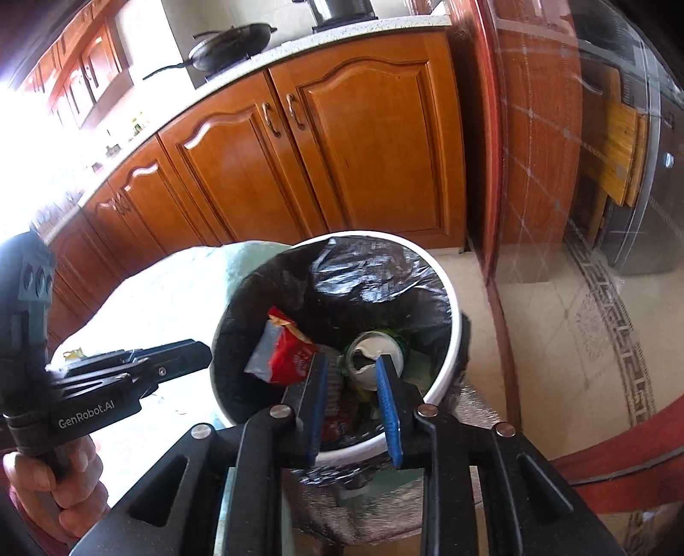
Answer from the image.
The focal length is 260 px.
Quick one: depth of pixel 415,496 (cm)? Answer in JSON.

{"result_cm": 30.5}

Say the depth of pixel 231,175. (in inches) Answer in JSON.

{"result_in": 28.6}

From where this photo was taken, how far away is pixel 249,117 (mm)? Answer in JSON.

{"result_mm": 573}

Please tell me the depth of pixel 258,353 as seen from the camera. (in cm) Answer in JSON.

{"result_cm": 22.0}

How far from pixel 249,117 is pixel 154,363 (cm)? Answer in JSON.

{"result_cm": 71.4}

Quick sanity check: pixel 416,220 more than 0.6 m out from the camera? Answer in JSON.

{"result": true}

